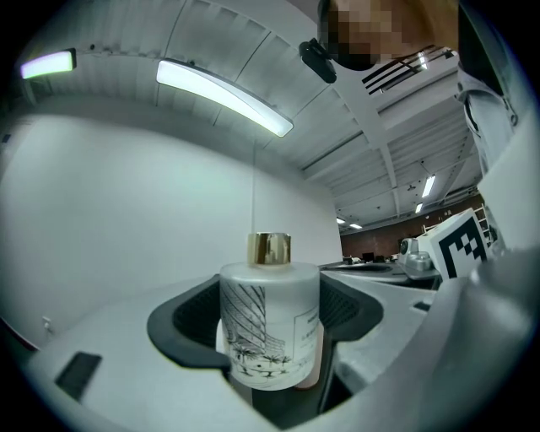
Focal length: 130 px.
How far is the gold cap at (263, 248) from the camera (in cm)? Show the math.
Real size ≈ 2.7 cm
Edges: (248, 248), (289, 248)
Size in pixels = 289 - 248 = 41 px
Distance = focal length * real size / size in pixels = 130 * 2.7 / 41 = 8.6 cm
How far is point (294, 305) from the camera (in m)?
0.059
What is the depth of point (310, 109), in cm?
110.6
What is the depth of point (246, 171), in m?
1.346
